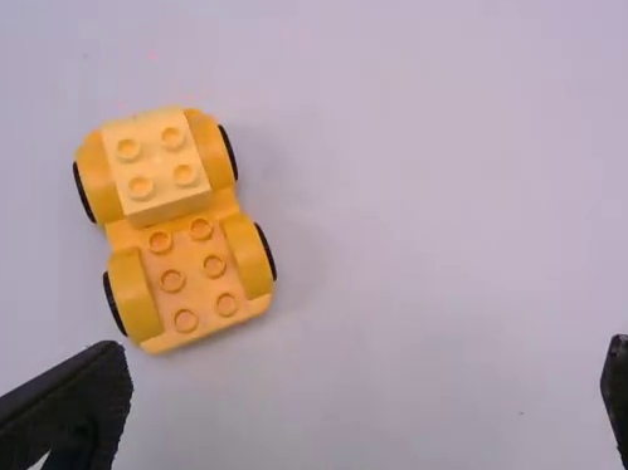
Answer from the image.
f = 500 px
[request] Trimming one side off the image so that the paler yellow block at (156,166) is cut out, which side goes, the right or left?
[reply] Left.
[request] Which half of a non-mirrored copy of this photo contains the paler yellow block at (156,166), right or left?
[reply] Left.
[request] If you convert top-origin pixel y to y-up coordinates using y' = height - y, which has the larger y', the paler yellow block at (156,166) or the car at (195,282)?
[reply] The paler yellow block.
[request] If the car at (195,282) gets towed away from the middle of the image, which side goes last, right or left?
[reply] Right.
